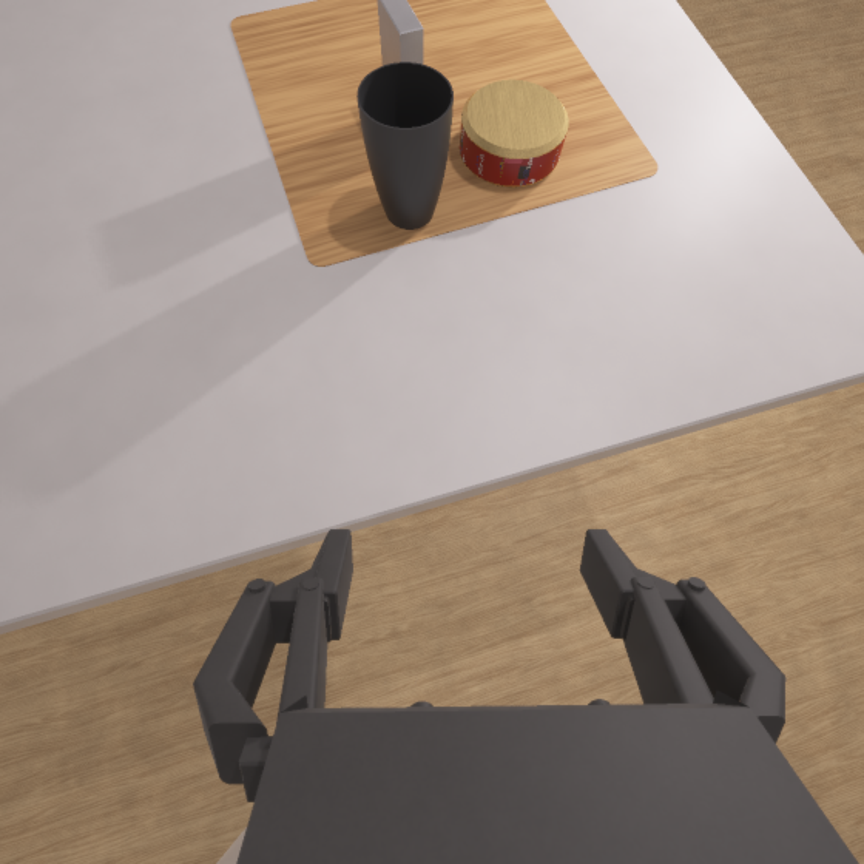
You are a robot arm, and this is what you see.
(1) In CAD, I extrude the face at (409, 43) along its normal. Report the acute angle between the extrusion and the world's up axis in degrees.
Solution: 90 deg.
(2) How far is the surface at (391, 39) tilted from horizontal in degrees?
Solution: 89 deg.
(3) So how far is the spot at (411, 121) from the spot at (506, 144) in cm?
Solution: 8 cm.
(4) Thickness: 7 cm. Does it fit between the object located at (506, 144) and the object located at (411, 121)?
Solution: No.
